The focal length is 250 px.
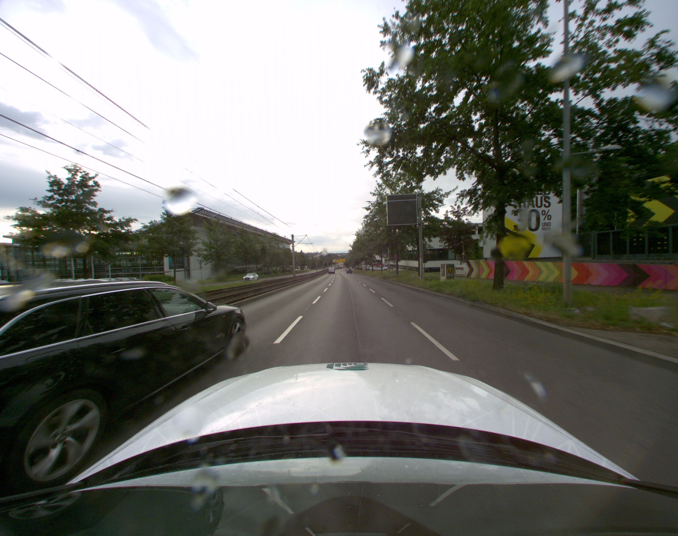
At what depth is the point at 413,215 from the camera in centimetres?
2028

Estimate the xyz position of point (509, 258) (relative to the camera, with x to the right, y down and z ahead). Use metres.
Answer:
(12.97, -0.65, 19.82)

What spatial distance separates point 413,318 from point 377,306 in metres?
2.66

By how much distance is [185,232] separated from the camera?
37.0m

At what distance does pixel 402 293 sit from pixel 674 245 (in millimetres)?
14735

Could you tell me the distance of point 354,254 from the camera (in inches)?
2658

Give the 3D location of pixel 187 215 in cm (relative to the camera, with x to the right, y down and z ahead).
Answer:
(-2272, -729, 3701)

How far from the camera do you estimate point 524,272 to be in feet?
56.0

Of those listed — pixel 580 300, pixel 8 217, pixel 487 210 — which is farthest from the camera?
pixel 8 217

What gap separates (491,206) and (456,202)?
1.67 meters

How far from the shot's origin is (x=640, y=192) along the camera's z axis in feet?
26.1

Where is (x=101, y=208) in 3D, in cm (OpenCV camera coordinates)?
(-2356, -561, 2469)

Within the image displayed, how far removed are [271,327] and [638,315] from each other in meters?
8.50

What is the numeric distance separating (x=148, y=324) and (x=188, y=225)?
41.7m

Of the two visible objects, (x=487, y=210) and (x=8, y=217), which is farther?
(x=8, y=217)

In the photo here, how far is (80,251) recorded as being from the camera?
81.9ft

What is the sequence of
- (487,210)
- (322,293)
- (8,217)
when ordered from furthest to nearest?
1. (8,217)
2. (322,293)
3. (487,210)

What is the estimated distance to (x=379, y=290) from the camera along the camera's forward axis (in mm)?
17651

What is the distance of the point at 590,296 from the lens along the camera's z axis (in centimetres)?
815

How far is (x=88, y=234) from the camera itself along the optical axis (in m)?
23.6

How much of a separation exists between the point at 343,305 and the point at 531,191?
26.9 feet

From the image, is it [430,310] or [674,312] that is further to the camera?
[430,310]

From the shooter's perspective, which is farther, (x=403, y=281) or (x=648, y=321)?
(x=403, y=281)
